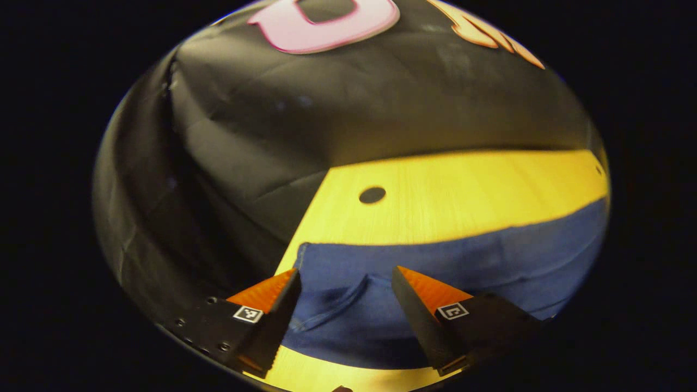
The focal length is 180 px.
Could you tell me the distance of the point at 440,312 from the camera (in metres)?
0.067

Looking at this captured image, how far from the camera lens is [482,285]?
0.149 m

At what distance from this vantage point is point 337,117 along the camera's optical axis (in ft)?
1.157

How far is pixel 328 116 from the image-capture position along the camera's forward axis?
1.161ft

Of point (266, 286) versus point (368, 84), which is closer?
point (266, 286)

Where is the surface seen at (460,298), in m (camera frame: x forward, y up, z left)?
(0.079, -0.075, -0.075)

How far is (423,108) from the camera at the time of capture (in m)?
0.293

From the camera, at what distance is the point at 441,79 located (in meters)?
0.224

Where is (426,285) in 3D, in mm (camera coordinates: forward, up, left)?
(107, -74, -59)

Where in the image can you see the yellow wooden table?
(463,190)

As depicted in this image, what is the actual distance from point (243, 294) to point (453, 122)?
1.528 ft

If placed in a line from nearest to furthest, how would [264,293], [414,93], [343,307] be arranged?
1. [264,293]
2. [343,307]
3. [414,93]

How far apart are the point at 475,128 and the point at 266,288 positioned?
49.3 cm

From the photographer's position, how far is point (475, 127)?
0.298m

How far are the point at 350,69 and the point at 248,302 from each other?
0.406 metres

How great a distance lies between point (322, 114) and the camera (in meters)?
0.350

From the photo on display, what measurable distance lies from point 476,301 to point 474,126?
1.359 ft

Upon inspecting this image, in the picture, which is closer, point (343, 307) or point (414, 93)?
point (343, 307)
